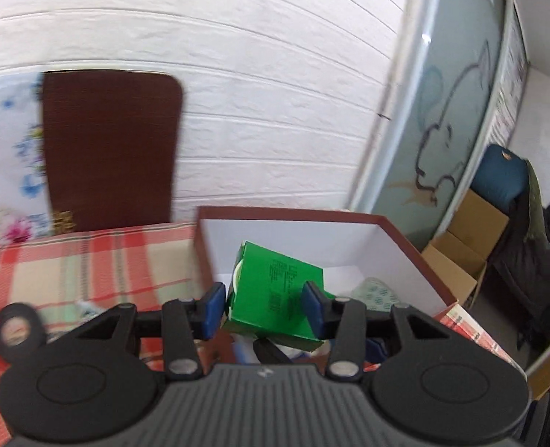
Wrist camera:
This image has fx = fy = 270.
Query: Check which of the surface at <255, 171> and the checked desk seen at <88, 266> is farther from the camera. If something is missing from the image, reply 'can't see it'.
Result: the surface at <255, 171>
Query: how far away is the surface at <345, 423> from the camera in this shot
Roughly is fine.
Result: 4 cm.
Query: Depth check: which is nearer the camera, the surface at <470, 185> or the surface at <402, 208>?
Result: The surface at <402, 208>.
